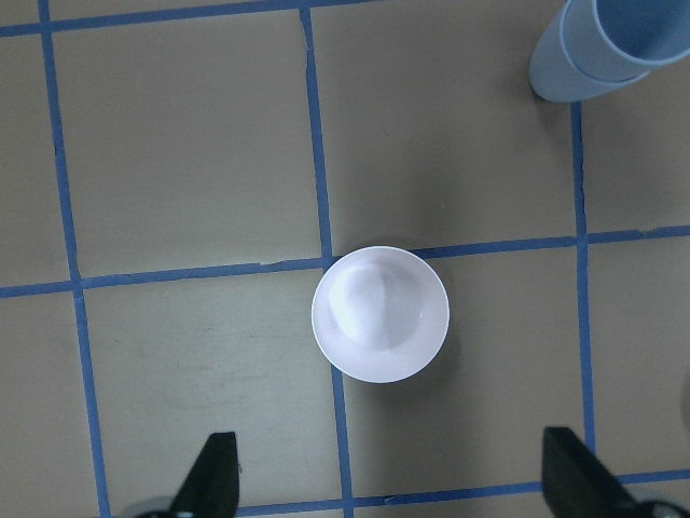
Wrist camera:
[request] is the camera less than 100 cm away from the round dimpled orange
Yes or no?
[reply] There isn't a round dimpled orange in this view.
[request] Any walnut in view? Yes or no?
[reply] no
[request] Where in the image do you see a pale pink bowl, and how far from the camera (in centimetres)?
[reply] (x=381, y=314), 47.2 cm
